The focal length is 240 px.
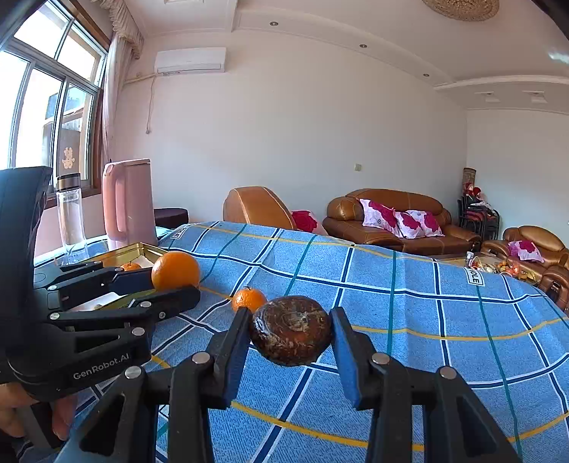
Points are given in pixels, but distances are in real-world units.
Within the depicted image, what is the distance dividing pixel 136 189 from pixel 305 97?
2562 mm

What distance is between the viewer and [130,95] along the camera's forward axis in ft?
6.21

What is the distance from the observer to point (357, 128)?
8.858 ft

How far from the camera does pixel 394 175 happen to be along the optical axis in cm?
297.4

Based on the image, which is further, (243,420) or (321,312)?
(243,420)

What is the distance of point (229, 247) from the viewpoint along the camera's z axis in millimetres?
441

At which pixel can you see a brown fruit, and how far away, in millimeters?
[291, 331], 96 millimeters

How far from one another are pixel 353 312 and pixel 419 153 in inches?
141.31

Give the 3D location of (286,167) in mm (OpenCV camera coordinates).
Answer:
(16, -735, 2618)

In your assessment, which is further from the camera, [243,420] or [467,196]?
[467,196]

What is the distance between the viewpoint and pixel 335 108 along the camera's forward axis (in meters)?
2.57

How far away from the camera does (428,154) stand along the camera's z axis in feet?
9.98

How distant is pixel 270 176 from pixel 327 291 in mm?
2387

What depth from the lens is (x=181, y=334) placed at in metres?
0.24

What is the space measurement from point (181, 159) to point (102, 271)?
2.51 m

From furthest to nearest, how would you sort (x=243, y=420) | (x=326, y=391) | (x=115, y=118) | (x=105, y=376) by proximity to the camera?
(x=115, y=118) > (x=326, y=391) > (x=243, y=420) > (x=105, y=376)

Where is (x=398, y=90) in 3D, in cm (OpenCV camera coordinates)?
(163.5, -211.3, 269.1)

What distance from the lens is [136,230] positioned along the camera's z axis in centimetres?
46.5
